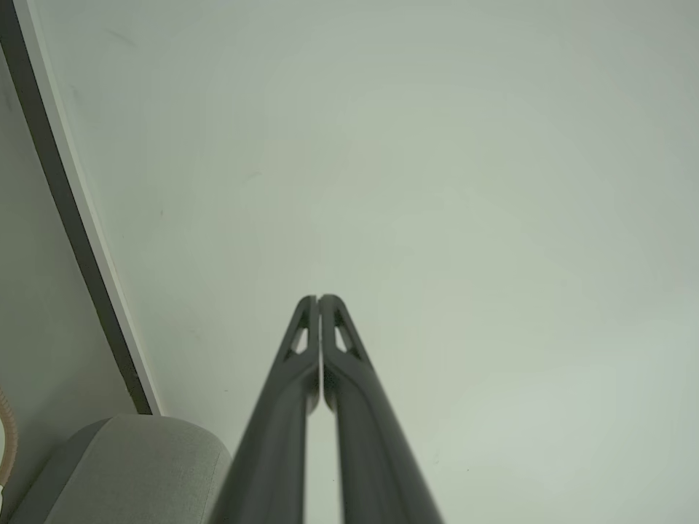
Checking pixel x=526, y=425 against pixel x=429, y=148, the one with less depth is pixel x=429, y=148.
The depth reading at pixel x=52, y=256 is 60 cm.
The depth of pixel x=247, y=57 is 53 cm.
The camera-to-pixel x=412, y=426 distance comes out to 96 cm.
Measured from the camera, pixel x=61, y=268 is 62 cm away.
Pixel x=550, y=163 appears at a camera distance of 64 cm.
